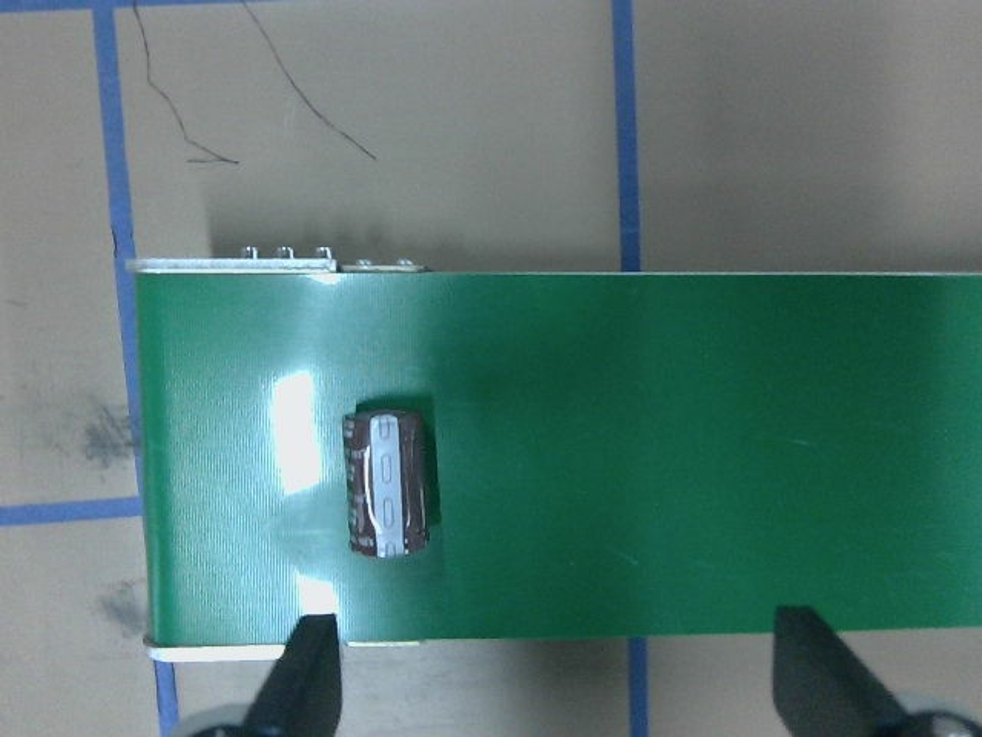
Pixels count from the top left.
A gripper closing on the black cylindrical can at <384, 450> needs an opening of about 3.0 cm.
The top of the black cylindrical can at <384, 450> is 7.7 cm above the floor.
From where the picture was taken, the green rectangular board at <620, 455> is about 29.5 cm away.
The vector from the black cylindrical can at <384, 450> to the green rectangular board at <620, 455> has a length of 9.7 cm.
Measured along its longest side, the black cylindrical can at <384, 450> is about 5.8 cm.
